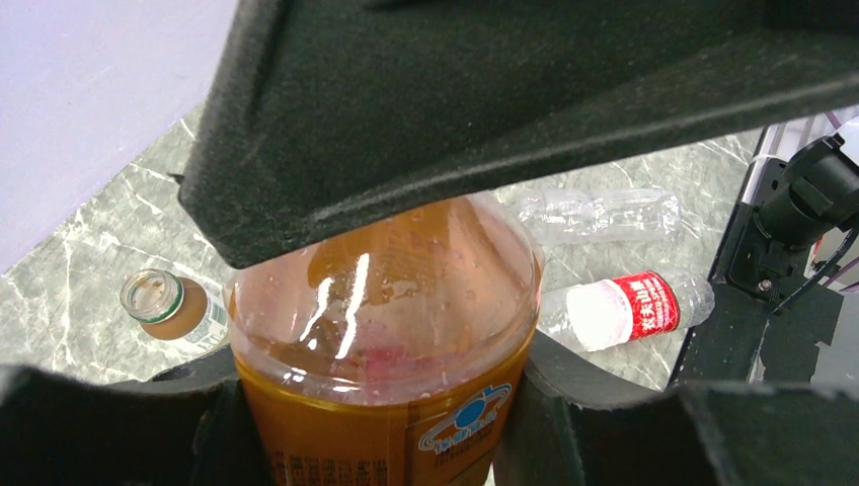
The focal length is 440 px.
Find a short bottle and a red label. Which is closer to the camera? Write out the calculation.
Short bottle: pixel (180, 316), depth ≈ 33.5 cm
Red label: pixel (648, 293), depth ≈ 42.0 cm
Compare the depths: 33.5 < 42.0
Closer to the camera: short bottle
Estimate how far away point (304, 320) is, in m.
0.069
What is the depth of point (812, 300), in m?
0.470
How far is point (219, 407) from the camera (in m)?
0.060
